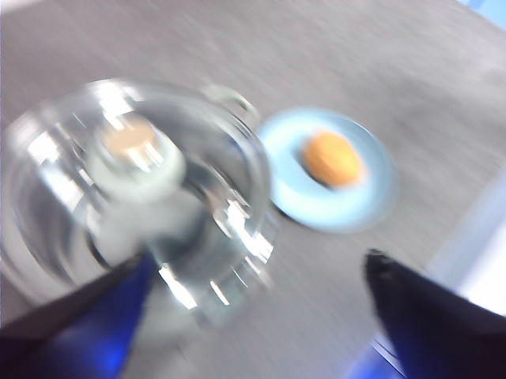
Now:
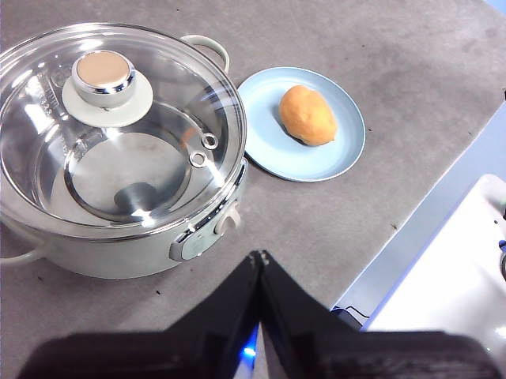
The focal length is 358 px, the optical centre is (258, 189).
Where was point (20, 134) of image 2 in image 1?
[41, 201]
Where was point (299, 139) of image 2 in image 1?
[323, 183]
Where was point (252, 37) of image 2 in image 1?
[271, 80]
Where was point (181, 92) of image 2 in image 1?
[204, 146]
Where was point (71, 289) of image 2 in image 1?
hidden
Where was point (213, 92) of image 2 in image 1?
[239, 149]
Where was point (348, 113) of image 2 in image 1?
[374, 154]
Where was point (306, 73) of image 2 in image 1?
[328, 115]
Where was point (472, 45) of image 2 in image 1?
[497, 76]
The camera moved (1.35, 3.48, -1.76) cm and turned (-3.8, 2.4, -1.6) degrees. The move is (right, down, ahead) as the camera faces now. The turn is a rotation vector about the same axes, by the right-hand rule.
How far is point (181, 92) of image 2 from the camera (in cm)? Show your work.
Same point in image 1: (204, 146)
Lens distortion: small
Without the rotation = (204, 146) rotated by (3.8, -2.4, 1.6) degrees = (189, 120)
Shift in y = 120 - 92 = 28 px
Pixels from centre = 120 - 189 = -69 px
Depth = (focal length × move down - pixels from centre × move ahead) / shift = (358 × 3.48 - (-69) × (-1.76)) / 28 = (1245.84 - 121.44) / 28 = 1124.4 / 28 = 40.2 cm
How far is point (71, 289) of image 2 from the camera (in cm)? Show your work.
Same point in image 1: hidden, so can't triangulate
Depth ≈ 38.7 cm
